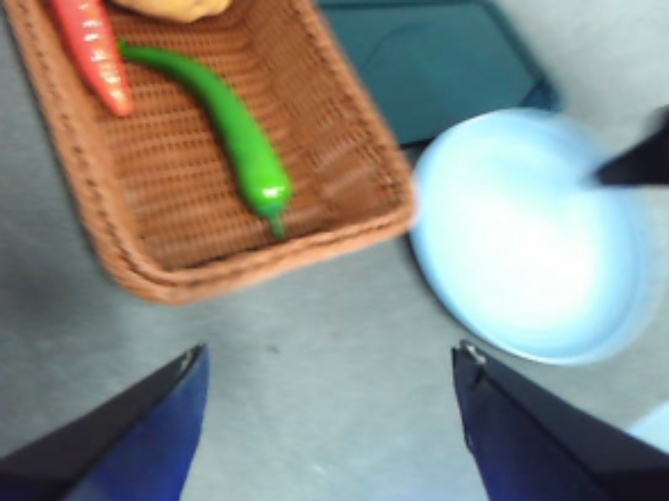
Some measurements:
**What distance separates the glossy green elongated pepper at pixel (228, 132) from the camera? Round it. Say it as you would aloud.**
Fourteen inches

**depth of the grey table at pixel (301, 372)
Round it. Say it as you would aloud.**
Thirteen inches

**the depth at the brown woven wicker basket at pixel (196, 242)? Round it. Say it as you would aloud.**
Thirteen inches

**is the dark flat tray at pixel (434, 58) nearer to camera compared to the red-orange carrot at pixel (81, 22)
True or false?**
False

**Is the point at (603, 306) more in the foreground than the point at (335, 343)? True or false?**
False

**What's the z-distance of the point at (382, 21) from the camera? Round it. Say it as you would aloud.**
Twenty inches

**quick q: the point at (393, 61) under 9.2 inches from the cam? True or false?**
False

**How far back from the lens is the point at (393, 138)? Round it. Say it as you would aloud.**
Eighteen inches

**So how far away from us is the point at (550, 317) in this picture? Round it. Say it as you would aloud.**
Seventeen inches

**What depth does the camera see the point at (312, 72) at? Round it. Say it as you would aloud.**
Sixteen inches

